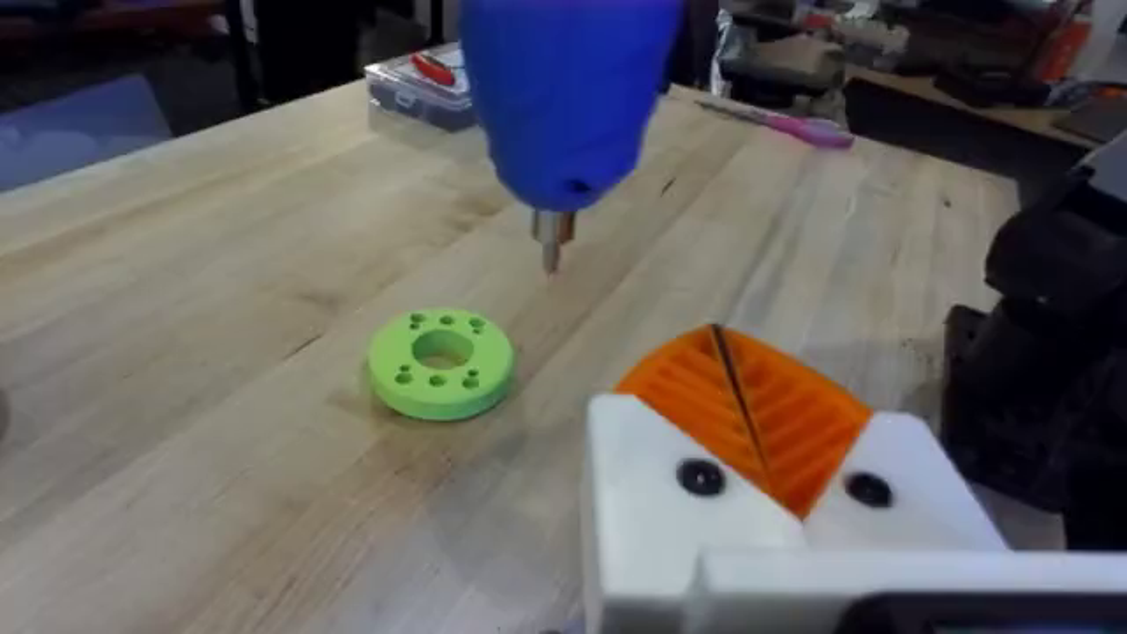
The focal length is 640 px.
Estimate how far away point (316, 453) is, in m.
0.349
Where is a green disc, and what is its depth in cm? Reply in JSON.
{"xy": [441, 353], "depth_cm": 41.7}
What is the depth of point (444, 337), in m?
0.415
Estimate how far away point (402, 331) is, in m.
0.406
